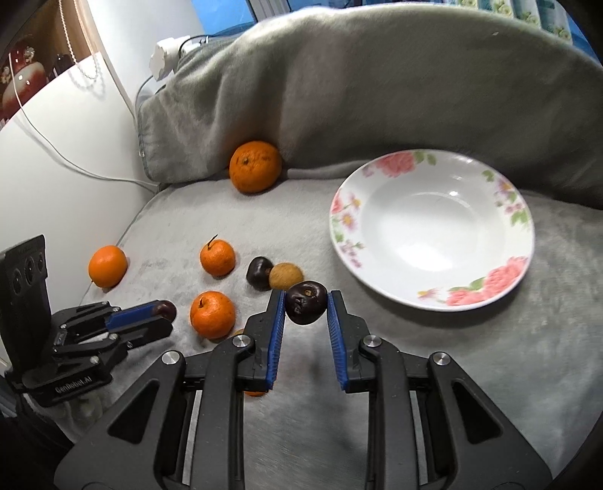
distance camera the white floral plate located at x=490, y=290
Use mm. 108 mm
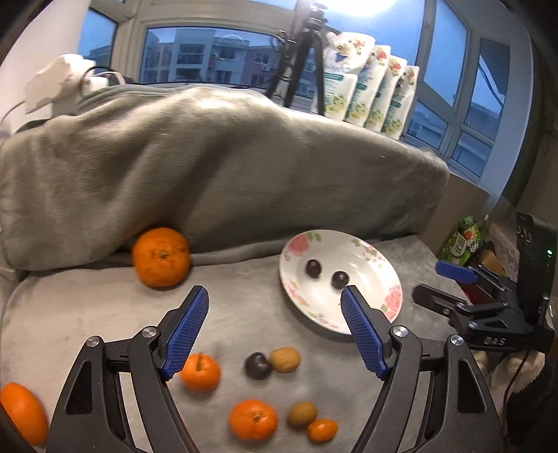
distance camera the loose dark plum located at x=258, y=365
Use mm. 170 mm
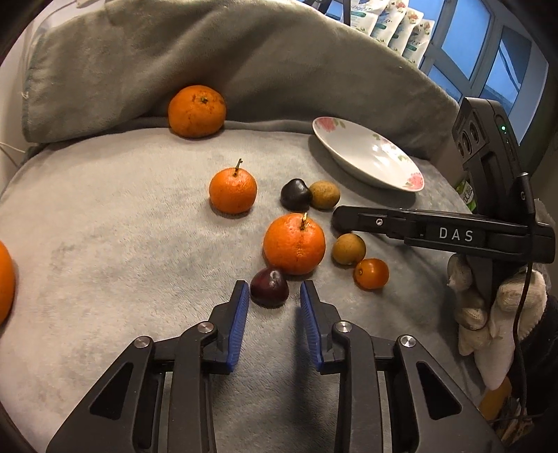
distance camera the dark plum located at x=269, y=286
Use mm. 119 mm
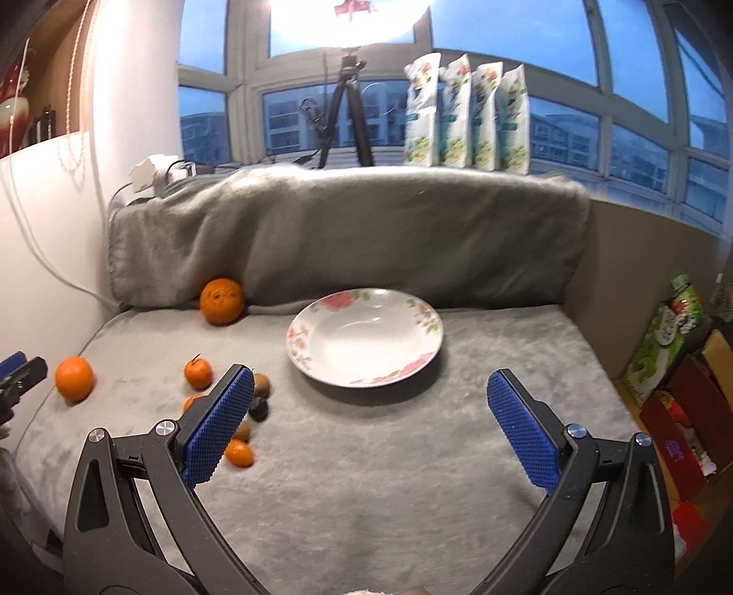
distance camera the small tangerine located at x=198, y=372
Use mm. 270 mm
